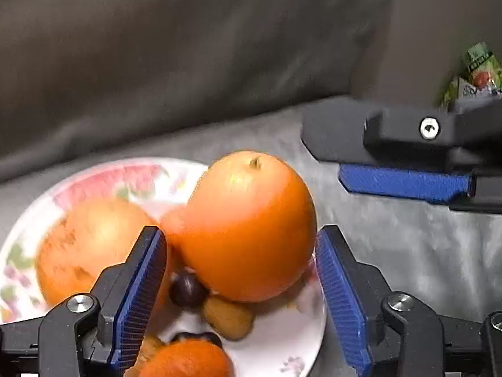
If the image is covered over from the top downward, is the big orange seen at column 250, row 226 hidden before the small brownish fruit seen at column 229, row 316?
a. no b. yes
b
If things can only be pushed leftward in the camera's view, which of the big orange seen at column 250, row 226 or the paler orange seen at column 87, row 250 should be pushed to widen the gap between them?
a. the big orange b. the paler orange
b
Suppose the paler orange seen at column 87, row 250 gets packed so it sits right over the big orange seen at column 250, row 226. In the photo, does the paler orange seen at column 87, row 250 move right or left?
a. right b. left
a
